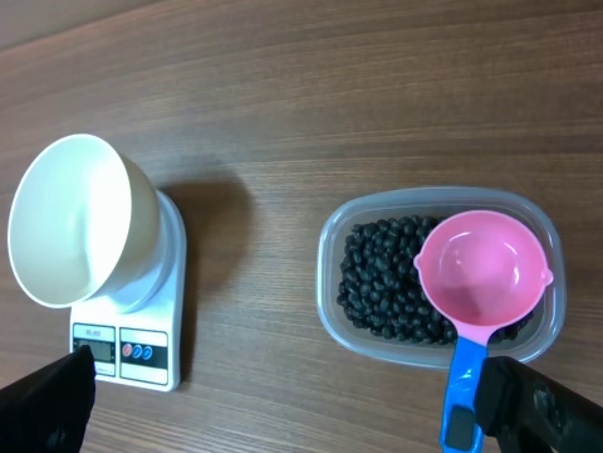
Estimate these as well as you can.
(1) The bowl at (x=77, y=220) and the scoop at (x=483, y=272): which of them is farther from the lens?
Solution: bowl
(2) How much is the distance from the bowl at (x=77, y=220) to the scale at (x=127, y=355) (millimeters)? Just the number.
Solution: 158
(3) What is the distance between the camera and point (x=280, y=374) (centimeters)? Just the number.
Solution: 38.6
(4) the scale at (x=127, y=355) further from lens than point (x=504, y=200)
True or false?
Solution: True
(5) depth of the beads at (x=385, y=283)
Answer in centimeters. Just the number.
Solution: 30.3
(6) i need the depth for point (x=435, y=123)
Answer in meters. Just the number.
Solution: 0.367
